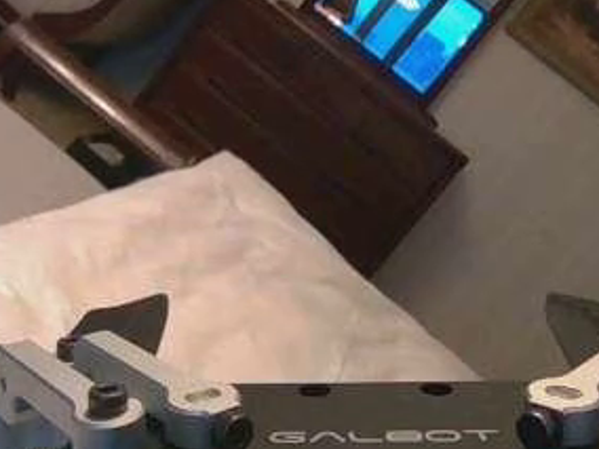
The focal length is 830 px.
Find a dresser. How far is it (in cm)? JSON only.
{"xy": [260, 83], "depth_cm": 315.2}
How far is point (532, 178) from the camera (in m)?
3.548
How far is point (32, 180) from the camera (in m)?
1.468
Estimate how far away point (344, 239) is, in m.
3.158
